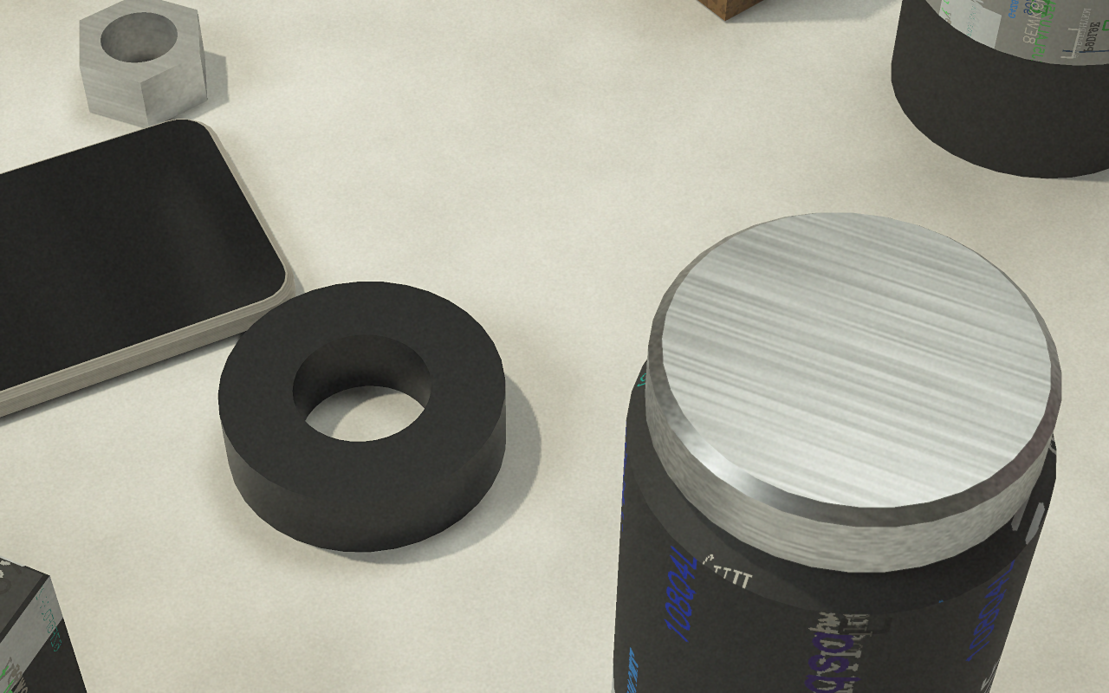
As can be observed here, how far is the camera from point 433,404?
1.536 feet

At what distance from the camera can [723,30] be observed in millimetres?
583

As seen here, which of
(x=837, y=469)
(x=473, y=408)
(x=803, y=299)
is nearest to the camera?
(x=837, y=469)

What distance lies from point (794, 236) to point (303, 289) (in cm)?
22.3

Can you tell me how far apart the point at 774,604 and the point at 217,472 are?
0.212 meters

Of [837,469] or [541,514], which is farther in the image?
[541,514]

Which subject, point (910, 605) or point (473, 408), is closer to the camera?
point (910, 605)

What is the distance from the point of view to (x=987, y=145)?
1.777ft

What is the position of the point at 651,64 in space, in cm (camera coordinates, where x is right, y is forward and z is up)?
(2.7, 57.3, 7.9)

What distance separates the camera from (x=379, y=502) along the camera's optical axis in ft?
1.480

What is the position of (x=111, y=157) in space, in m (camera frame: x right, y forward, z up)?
(-0.116, 0.536, 0.050)

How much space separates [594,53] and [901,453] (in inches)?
11.98

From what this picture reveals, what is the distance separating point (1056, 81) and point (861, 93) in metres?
0.063

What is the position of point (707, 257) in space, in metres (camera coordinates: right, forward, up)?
(0.024, 0.315, 0.014)

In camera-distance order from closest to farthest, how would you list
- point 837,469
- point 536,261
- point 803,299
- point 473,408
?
point 837,469, point 803,299, point 473,408, point 536,261

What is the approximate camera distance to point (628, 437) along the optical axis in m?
0.317

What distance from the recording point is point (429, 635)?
1.477ft

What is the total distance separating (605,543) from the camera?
46.7cm

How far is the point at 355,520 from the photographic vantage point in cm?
45.5

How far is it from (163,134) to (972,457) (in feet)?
1.010

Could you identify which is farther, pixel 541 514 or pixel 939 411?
pixel 541 514

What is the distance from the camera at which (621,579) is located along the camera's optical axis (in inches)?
13.44

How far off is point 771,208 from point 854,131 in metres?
0.039
